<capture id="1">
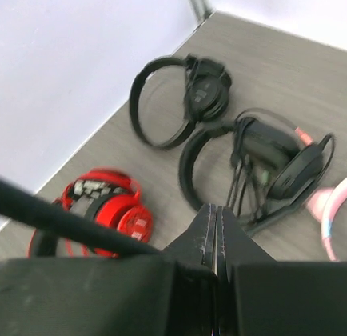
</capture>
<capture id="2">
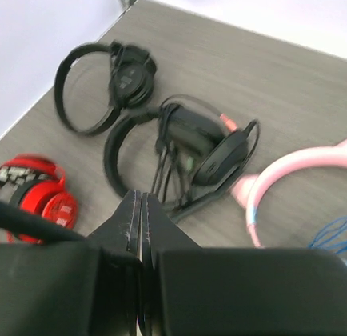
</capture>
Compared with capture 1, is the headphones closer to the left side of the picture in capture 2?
yes
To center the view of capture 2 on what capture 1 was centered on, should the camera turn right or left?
left
